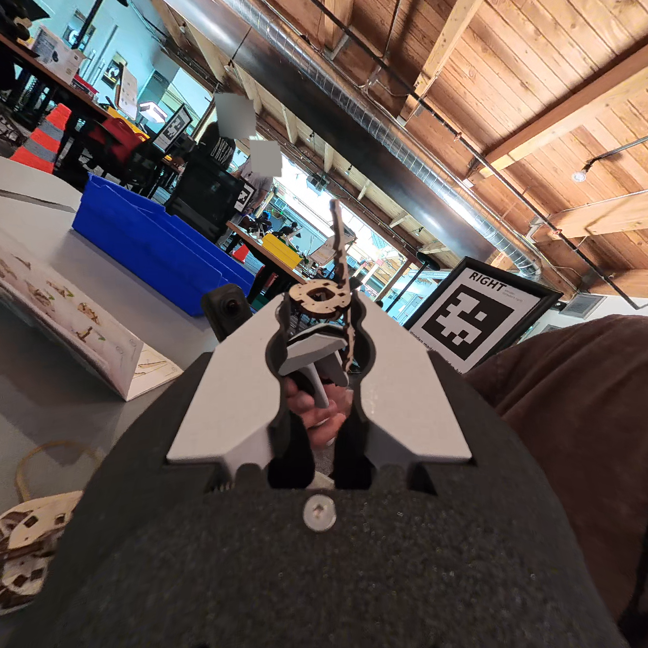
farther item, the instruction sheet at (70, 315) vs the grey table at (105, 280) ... the grey table
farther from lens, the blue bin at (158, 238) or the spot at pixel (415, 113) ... the spot at pixel (415, 113)
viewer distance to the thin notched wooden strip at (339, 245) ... 142 mm
